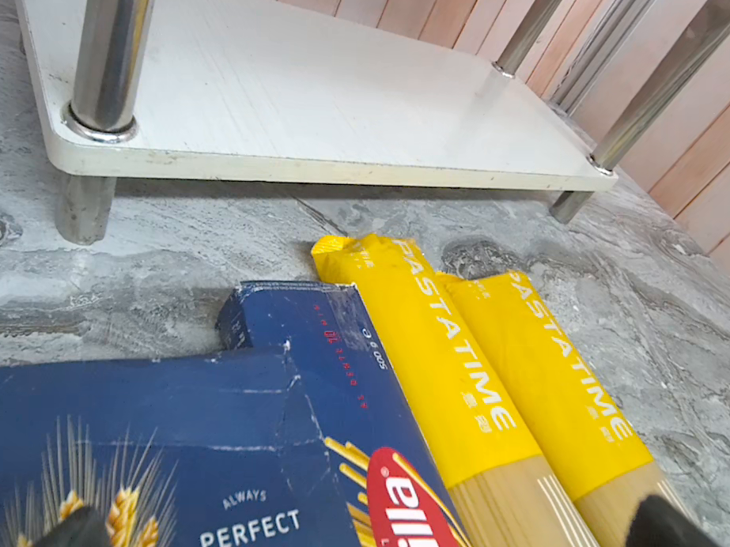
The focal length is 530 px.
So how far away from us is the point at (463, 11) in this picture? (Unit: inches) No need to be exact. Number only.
28
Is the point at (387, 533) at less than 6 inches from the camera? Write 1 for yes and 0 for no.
0
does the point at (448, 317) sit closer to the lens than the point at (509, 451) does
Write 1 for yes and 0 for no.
0
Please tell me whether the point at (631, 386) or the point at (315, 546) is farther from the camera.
point at (631, 386)
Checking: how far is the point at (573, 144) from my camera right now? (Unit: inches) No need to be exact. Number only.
21
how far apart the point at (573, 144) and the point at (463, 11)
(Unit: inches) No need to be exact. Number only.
11
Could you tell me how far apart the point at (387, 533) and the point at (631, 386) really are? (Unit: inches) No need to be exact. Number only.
11
